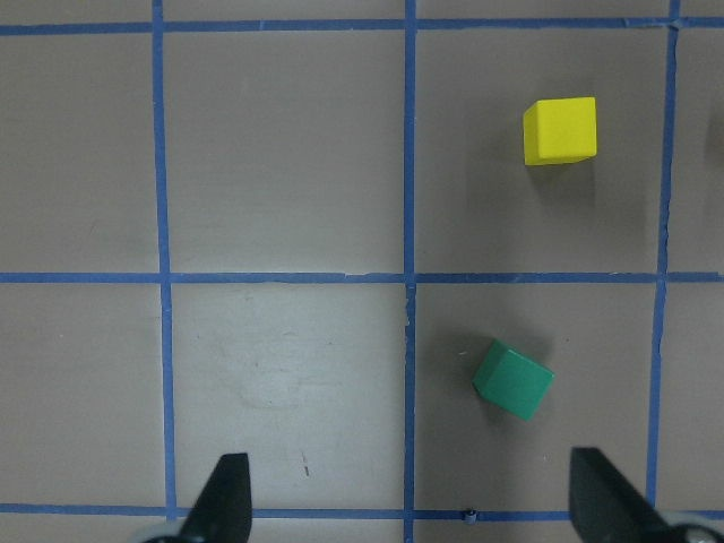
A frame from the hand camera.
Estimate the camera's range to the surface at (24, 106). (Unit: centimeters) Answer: 50.6 centimeters
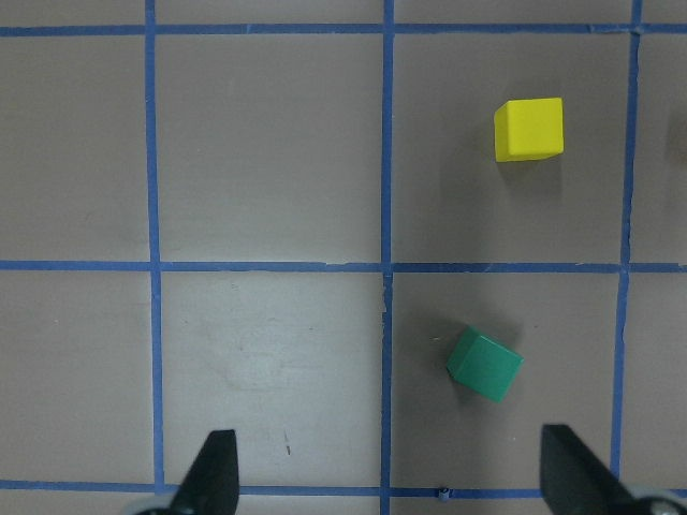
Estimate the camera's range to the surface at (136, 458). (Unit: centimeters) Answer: 53.0 centimeters
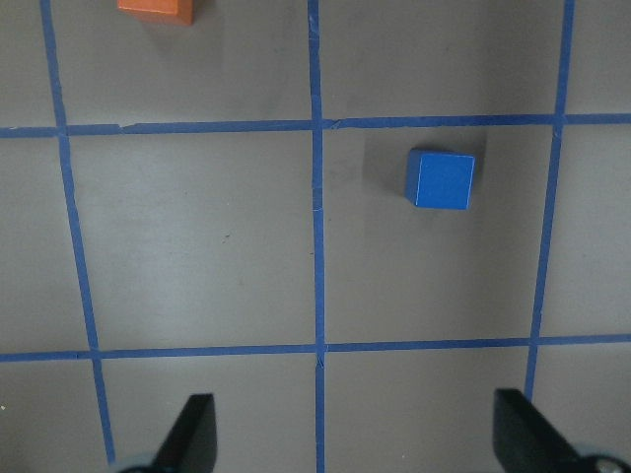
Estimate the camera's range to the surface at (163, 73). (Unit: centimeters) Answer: 43.0 centimeters
